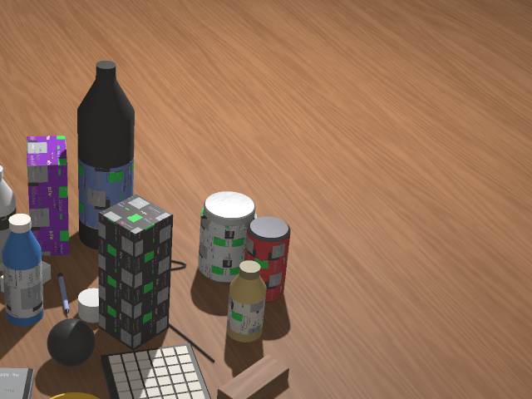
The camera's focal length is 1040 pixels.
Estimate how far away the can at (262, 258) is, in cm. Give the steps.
Real size ≈ 6.4 cm
Endpoints: (244, 256), (286, 261)
Size in pixels = √((286 − 244)² + (261 − 256)²) = 42 px
Depth = focal length × real size ÷ size in pixels = 1040 × 6.4 ÷ 42 = 158.5 cm
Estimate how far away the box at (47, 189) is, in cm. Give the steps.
Real size ≈ 18.9 cm
Endpoints: (46, 136), (50, 254)
Size in pixels = √((50 − 46)² + (254 − 136)²) = 118 px
Depth = focal length × real size ÷ size in pixels = 1040 × 18.9 ÷ 118 = 166.6 cm
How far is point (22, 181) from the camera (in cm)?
185.2
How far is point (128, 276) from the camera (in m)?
1.431
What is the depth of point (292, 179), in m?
1.934
